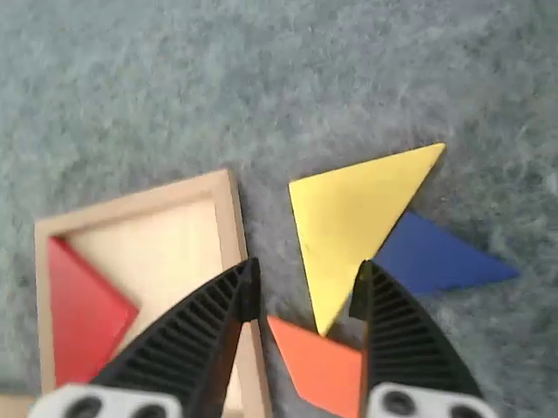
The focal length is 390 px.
Depth estimate for the yellow triangle at column 349, row 209, please.
17.3 cm.
If you stretched a string from point column 470, row 96 straight to point column 339, row 132, how long would it be?
5.7 cm.
camera to point column 119, row 126 distance pls
23.0 cm.
What's the range from the camera to point column 470, row 96?
17.2 cm.
More than 3.4 cm between the camera and point column 119, row 380?
Yes.
